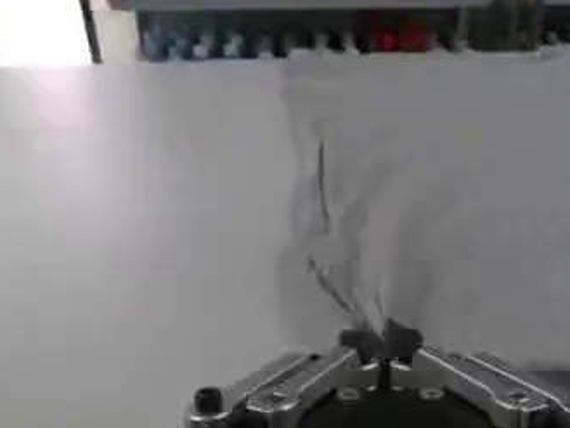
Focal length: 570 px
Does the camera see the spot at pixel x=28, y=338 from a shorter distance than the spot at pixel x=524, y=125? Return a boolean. True
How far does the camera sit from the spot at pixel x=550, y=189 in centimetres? Approx. 35.4 centimetres
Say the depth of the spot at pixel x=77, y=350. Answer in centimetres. Approx. 26.0 centimetres
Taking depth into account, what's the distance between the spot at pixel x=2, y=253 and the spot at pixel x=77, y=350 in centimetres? Approx. 9.9 centimetres
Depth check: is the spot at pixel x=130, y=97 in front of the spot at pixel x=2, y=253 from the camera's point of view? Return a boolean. False
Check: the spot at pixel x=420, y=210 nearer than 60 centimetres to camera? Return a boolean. True
